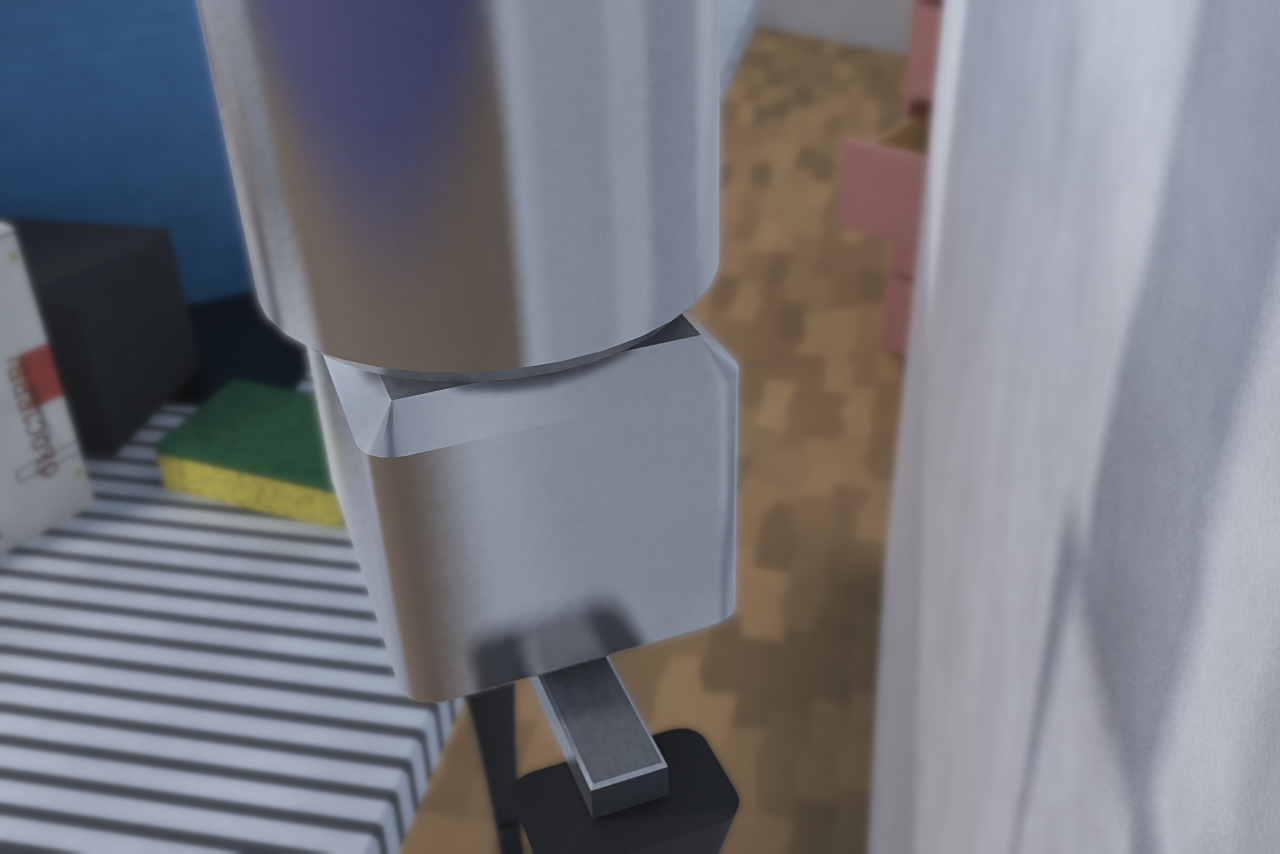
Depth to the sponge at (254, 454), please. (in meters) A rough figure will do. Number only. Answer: 0.63
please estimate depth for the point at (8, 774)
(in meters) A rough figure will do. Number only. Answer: 0.49
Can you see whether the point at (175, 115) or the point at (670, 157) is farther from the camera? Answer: point at (175, 115)
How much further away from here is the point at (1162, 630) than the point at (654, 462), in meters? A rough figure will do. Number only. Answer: 0.03
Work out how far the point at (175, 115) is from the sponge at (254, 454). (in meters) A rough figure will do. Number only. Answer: 0.25
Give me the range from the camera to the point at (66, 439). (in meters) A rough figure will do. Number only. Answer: 0.62
